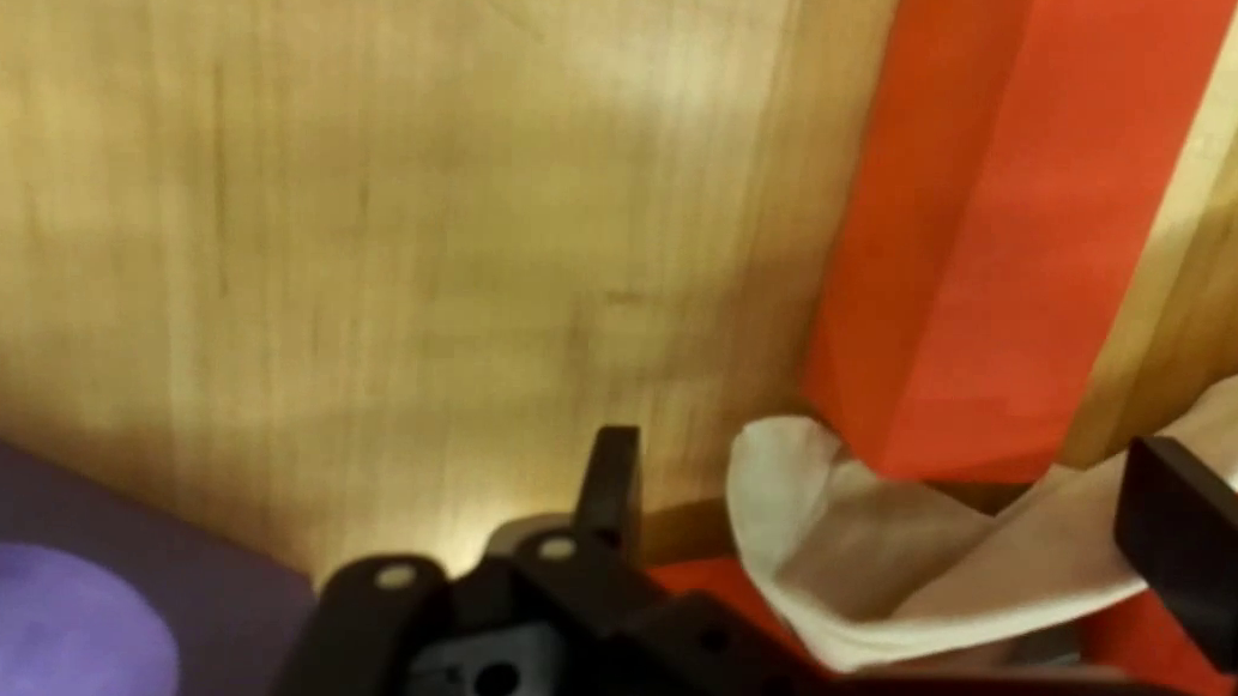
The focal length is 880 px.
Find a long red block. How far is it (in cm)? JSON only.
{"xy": [1033, 224], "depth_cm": 13.9}
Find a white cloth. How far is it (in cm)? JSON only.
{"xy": [901, 546], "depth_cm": 17.8}
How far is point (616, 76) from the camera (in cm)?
14.7
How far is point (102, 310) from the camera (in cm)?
13.9
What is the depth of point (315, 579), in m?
0.170
